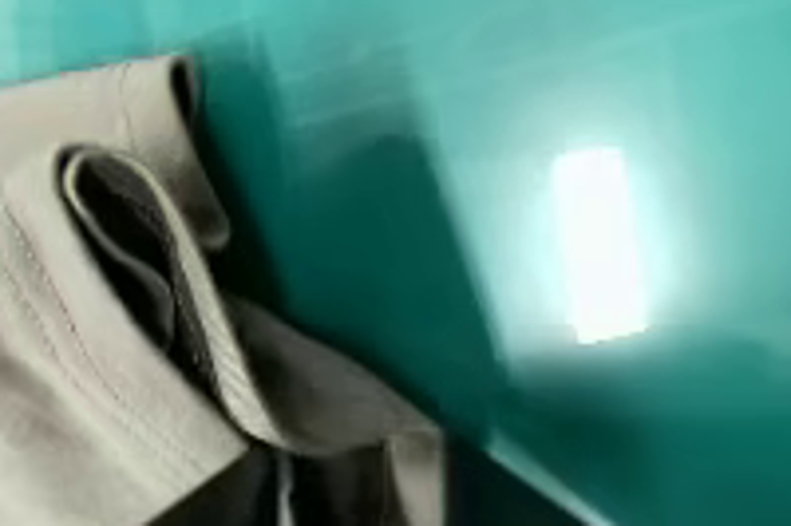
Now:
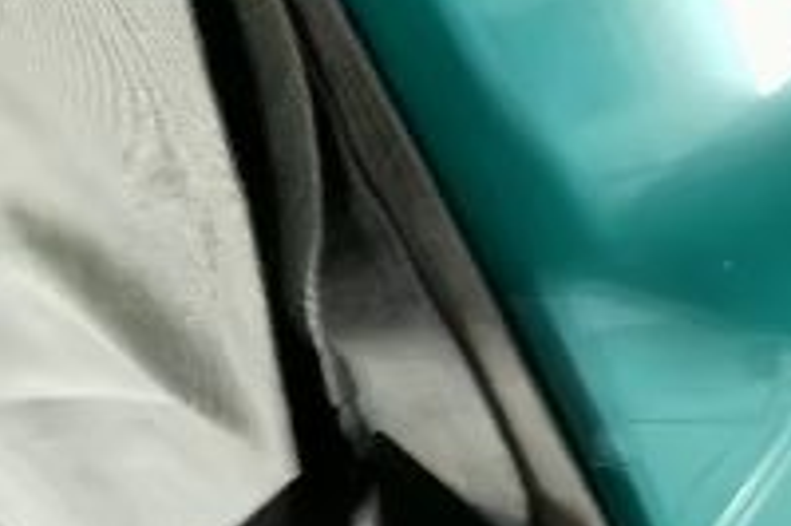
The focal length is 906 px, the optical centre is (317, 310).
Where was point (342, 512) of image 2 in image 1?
on the gripper
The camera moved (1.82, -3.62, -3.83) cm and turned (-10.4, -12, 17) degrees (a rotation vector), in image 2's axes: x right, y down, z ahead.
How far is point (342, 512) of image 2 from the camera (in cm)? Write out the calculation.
Same point in image 1: it moves with the camera, so can't triangulate
Depth by eye ≈ 15.8 cm
